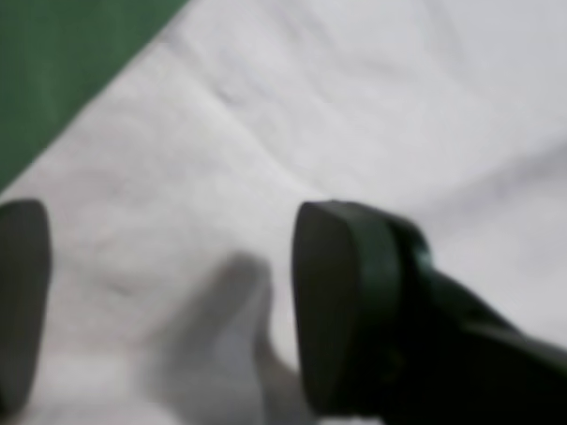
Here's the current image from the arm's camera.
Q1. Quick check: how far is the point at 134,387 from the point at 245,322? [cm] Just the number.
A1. 3.2

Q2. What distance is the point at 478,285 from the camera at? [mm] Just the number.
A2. 165

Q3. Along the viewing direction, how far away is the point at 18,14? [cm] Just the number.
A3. 12.2

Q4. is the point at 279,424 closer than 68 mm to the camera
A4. No.

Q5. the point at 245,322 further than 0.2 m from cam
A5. No.

